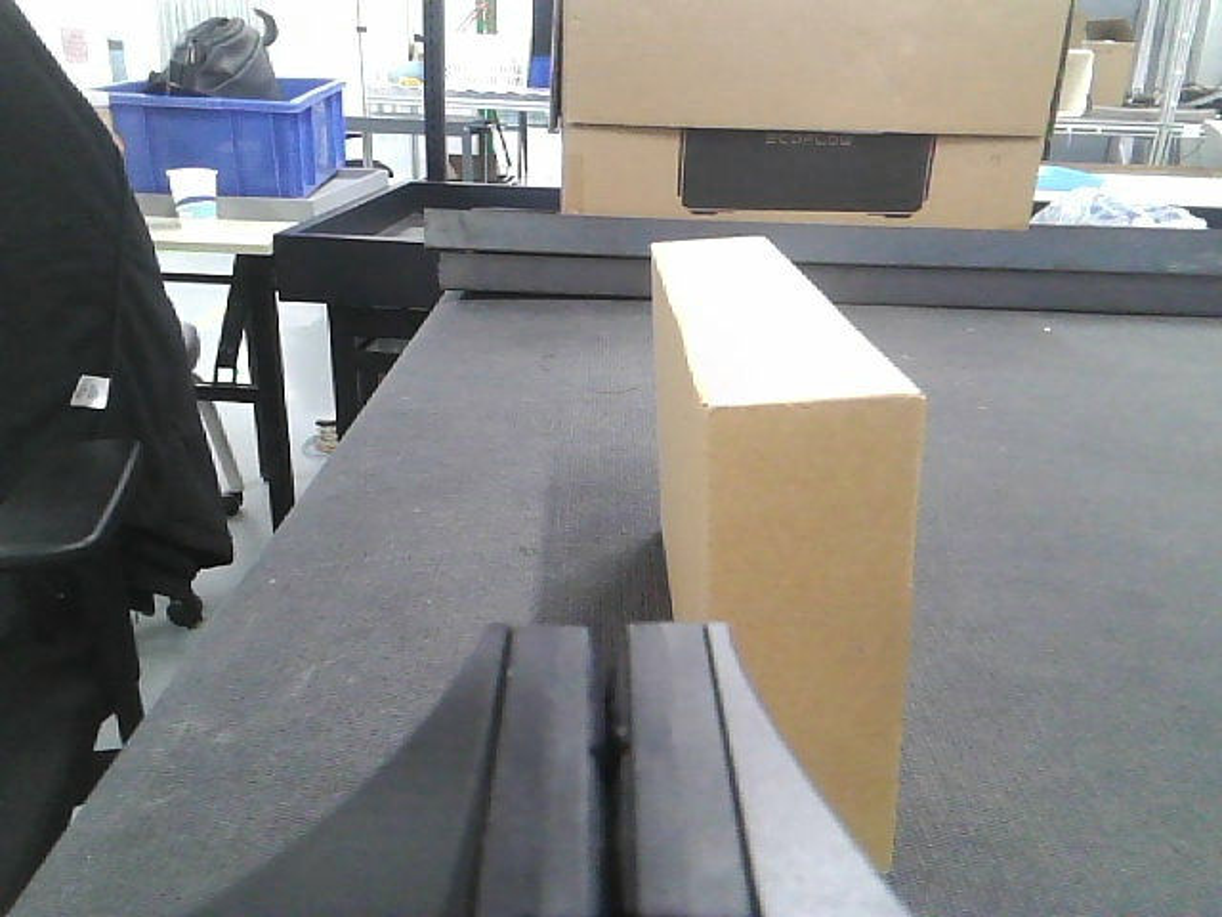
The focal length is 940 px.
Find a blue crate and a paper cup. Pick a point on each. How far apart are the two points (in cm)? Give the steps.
Blue crate: at (264, 148), depth ~ 153.0 cm
Paper cup: at (193, 186), depth ~ 144.8 cm
Gap across the image ~ 11.4 cm
Depth gap = 153.0 - 144.8 = 8.2 cm
Distance = sqrt(gap across the image**2 + depth gap**2) = sqrt(11.4**2 + 8.2**2) = 14.0 cm
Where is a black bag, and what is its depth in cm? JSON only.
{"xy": [218, 58], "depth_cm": 153.7}
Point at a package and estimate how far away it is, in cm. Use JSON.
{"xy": [791, 428], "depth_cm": 22.8}
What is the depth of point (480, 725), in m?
0.088
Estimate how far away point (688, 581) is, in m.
0.304
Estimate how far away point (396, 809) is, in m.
0.077
